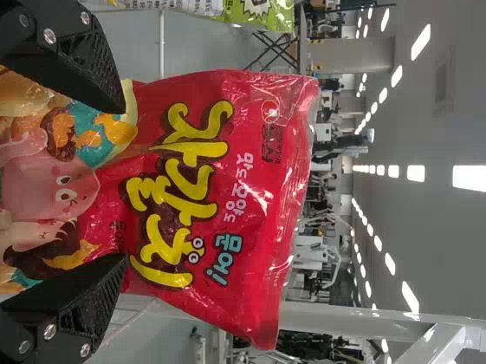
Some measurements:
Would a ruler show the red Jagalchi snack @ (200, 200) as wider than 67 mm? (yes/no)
Yes.
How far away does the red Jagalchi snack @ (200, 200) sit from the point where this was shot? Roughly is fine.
Roughly 197 mm.
